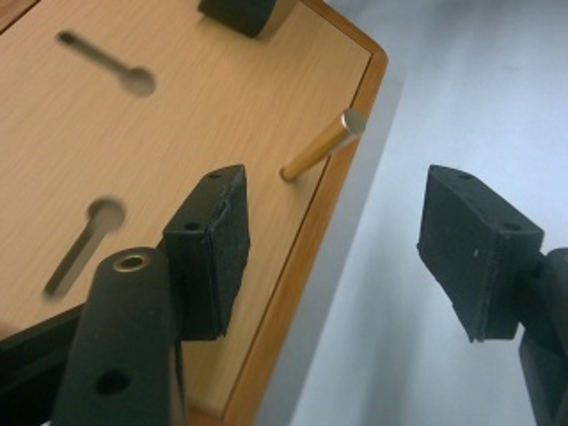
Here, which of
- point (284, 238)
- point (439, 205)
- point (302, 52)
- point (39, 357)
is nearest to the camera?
point (39, 357)

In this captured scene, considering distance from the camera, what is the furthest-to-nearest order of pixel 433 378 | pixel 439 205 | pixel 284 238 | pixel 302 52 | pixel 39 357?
pixel 302 52, pixel 284 238, pixel 433 378, pixel 439 205, pixel 39 357

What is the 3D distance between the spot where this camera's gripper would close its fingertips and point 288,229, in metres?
0.037

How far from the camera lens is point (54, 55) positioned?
123 millimetres

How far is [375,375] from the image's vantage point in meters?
0.121

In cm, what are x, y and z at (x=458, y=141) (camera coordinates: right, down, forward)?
(7.7, -3.2, 16.3)

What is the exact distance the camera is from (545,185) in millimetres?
142

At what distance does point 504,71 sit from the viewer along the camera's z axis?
17.9 cm

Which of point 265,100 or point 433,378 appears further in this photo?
point 265,100

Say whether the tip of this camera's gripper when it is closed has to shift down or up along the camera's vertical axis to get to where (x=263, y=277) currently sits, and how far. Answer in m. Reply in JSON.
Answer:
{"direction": "down", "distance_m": 0.026}

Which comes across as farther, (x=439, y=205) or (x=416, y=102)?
(x=416, y=102)

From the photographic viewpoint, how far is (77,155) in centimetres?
11.5

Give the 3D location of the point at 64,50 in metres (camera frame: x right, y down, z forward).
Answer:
(-0.068, -0.051, 0.125)

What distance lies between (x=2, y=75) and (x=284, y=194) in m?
0.091

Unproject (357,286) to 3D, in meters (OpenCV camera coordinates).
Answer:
(0.027, 0.027, 0.138)

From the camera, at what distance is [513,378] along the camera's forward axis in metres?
0.111

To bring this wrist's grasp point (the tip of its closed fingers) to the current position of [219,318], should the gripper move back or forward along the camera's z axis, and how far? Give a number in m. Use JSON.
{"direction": "back", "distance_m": 0.024}

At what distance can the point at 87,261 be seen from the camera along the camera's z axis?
4.19 inches

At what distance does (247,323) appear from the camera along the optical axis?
0.120 metres

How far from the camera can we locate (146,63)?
14.0 cm

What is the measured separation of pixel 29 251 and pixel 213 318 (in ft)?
0.183

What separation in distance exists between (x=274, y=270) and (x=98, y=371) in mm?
81

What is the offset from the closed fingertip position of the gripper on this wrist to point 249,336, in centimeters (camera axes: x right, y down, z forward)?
(-2.3, 4.2, 1.1)

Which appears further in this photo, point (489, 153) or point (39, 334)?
point (489, 153)

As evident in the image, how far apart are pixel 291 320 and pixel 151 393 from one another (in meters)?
0.084

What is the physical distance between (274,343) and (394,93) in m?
0.134
